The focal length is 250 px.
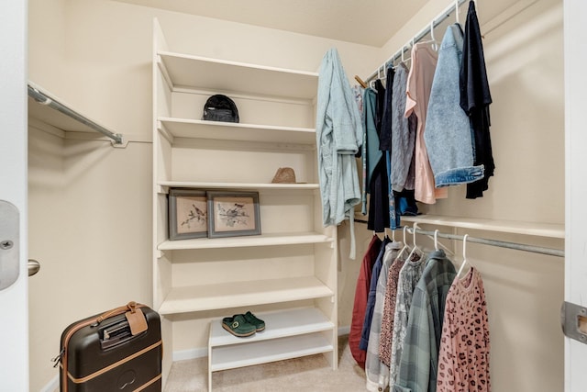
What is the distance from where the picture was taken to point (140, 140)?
67.1 inches

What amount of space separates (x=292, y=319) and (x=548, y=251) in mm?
1453

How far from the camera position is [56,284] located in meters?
1.50

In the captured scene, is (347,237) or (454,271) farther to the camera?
(347,237)

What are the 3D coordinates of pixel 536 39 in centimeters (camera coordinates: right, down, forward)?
(104, -67, 108)

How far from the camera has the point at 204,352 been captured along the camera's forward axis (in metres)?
1.80

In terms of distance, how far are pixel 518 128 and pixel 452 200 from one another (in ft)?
1.56

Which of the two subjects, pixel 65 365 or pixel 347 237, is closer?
pixel 65 365

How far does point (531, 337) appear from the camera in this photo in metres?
1.09

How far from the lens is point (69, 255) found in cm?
159

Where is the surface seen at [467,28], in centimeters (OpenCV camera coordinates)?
(68, -65, 98)

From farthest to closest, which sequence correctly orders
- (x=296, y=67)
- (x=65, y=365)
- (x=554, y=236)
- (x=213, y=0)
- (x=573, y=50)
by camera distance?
(x=296, y=67) → (x=213, y=0) → (x=65, y=365) → (x=554, y=236) → (x=573, y=50)

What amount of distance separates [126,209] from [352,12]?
6.87 feet

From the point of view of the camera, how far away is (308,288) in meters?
1.73

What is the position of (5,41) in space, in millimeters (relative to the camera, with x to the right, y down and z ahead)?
(-392, -210, 342)

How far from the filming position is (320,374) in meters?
1.62

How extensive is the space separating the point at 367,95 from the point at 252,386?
6.31ft

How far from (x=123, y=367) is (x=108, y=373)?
0.06 m

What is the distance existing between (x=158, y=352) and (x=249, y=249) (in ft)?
2.71

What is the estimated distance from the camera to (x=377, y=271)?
1.45 meters

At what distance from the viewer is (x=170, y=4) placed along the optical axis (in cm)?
171

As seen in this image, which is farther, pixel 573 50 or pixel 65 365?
pixel 65 365

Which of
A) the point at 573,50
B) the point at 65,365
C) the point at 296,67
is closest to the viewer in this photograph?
the point at 573,50
